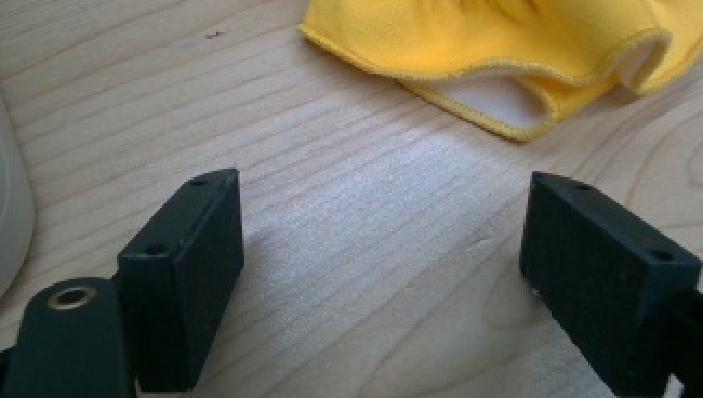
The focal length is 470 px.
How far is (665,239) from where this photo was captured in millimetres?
69

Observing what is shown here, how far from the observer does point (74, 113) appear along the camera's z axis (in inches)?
4.86

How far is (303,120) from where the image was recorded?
0.12 m

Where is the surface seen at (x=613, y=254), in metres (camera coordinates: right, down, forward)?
(0.038, 0.008, 0.070)

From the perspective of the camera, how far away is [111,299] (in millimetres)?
61

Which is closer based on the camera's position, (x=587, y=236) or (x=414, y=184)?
(x=587, y=236)

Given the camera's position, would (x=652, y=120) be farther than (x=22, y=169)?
Yes

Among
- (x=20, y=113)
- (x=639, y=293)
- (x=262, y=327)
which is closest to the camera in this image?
(x=639, y=293)

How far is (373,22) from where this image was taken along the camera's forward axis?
12.6 centimetres

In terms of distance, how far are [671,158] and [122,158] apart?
0.14m

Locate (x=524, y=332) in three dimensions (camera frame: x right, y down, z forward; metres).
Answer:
(0.037, 0.029, 0.103)

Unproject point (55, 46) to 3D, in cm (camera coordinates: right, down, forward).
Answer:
(-8.8, -4.5, 13.4)

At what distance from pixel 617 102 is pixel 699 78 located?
1.10 inches

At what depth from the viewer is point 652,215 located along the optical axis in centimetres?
11.6

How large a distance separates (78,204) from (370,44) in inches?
3.33

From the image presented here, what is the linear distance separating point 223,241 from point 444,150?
65 mm

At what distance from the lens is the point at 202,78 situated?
0.13 meters

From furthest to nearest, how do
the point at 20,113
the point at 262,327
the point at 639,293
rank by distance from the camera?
the point at 20,113 > the point at 262,327 > the point at 639,293

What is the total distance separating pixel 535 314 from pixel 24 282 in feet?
0.37

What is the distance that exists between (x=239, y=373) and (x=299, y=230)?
0.03 metres

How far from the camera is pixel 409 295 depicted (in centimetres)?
10.6

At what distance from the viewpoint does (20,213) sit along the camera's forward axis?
100mm
